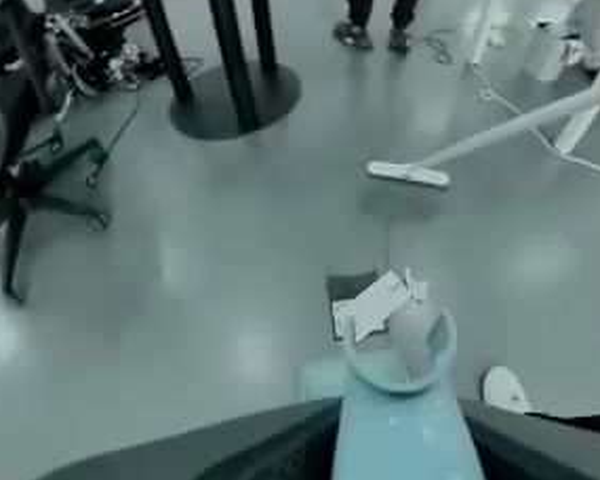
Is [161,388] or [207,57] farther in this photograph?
[207,57]

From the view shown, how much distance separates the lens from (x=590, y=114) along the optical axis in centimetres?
83.2

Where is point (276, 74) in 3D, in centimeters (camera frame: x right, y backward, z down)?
(-13.7, -145.9, -78.4)

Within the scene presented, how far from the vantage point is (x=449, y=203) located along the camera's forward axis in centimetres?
97.2

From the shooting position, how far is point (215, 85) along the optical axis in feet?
4.793

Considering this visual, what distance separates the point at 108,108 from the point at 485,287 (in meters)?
1.815

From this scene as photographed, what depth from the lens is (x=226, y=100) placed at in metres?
1.380

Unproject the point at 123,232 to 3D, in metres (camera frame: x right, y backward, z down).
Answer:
(-0.600, -1.070, -0.026)

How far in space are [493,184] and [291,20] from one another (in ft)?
5.390

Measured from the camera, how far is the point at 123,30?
1.576 metres

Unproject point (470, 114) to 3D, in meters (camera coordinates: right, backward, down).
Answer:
(0.724, -1.208, -0.569)

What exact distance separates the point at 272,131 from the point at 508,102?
1.121 metres

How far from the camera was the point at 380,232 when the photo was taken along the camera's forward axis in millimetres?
945

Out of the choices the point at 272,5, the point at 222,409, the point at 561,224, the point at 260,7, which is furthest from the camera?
the point at 272,5

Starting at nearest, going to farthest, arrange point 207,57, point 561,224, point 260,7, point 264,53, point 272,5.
1. point 561,224
2. point 260,7
3. point 264,53
4. point 207,57
5. point 272,5

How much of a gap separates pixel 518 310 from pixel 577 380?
271mm

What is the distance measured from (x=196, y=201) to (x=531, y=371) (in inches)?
45.50

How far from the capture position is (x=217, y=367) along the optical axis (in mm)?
806

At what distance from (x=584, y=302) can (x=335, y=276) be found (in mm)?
794

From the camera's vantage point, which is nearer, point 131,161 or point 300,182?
point 300,182

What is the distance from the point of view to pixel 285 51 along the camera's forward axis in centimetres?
159.1

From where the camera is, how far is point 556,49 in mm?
1156

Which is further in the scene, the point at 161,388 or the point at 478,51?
the point at 478,51
